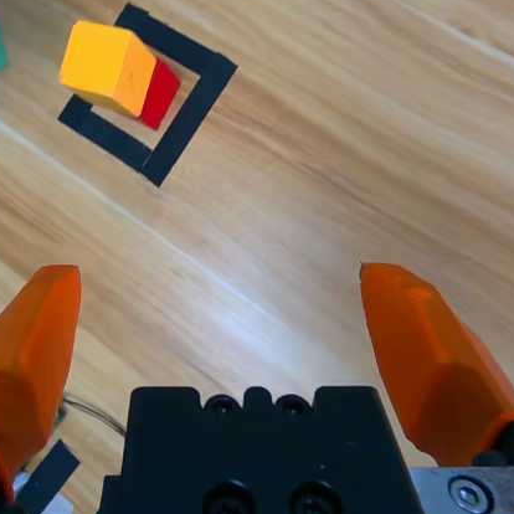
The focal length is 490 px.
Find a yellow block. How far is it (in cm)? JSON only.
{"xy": [107, 66], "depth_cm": 27.8}
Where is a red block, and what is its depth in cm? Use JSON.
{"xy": [165, 85], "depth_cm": 33.0}
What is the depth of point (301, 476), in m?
0.068
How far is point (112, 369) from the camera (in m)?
0.360
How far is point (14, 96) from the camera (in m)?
0.388
